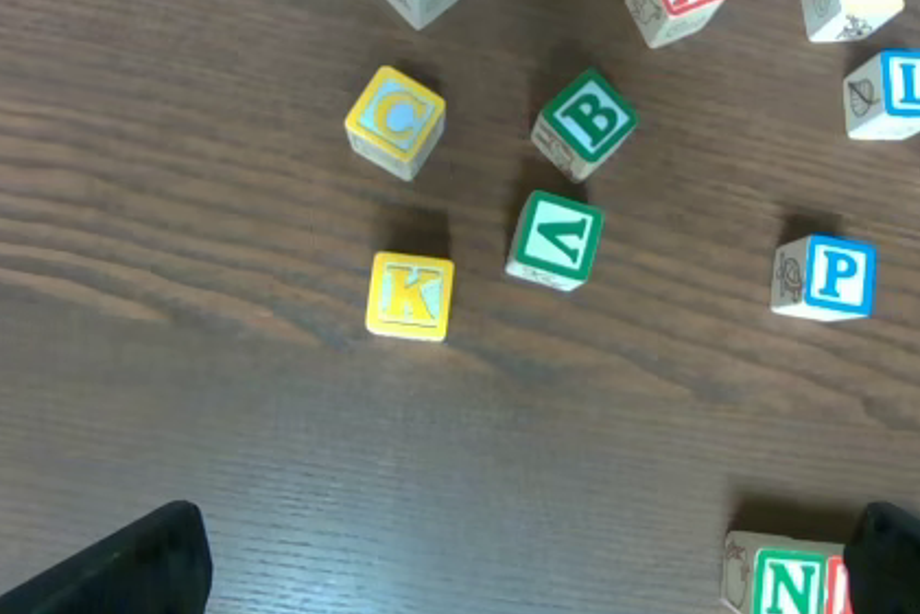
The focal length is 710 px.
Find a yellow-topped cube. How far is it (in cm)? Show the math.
Position in the image: (414, 280)
Endpoints: (405, 338), (415, 255)
Apparent size = √((415 - 405)² + (338 - 255)²) = 84 px
Physical size ≈ 3.1 cm
Distance = focal length × physical size / apparent size = 710 × 3.1 / 84 = 26.2 cm
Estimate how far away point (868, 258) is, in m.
0.293
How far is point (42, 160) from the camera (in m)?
0.285
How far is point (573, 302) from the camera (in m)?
0.306
